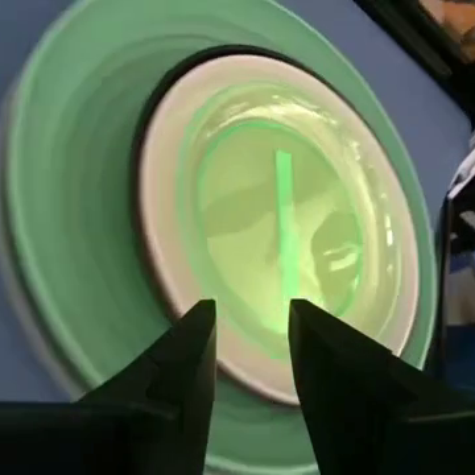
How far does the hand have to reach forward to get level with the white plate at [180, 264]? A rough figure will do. 7 centimetres
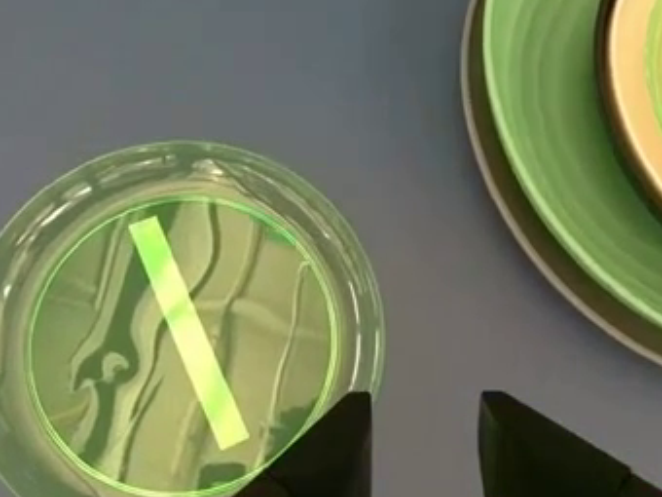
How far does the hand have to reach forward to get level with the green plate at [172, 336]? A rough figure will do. 13 centimetres
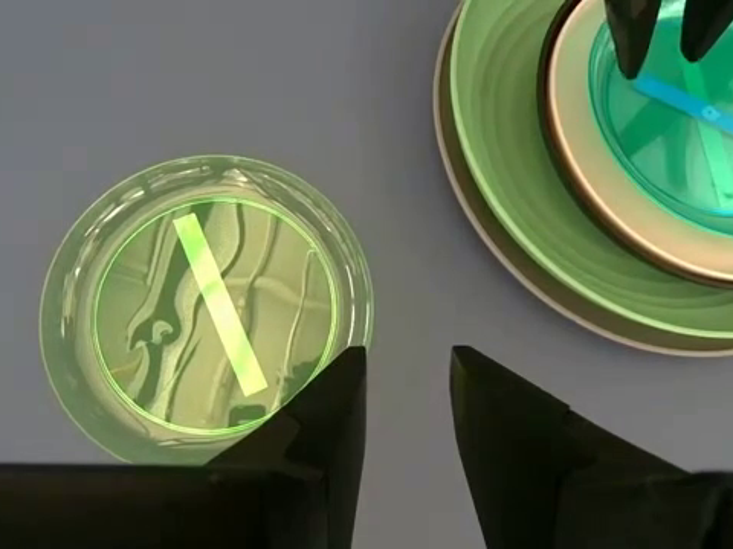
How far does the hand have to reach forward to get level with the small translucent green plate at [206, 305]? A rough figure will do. 13 centimetres
